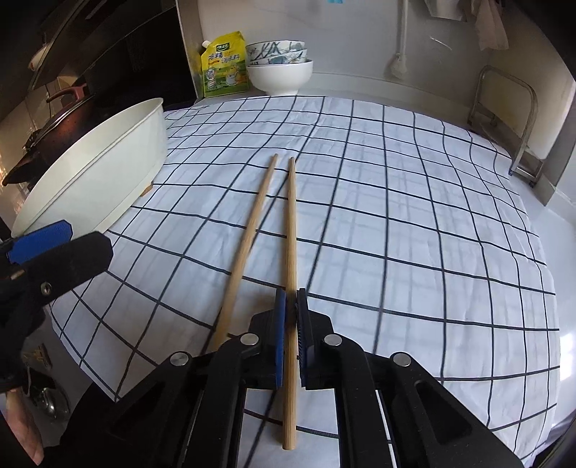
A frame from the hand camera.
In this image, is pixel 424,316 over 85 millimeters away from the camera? yes
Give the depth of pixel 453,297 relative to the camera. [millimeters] I'd estimate 119 millimeters.
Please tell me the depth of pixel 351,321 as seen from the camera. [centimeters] Pixel 351,321 sits about 12.0 centimeters away.
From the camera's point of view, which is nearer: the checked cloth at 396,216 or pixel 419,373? I'd say pixel 419,373.
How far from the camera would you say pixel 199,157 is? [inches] About 9.5 inches.
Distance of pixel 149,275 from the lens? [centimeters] Pixel 149,275 sits about 14.5 centimeters away.
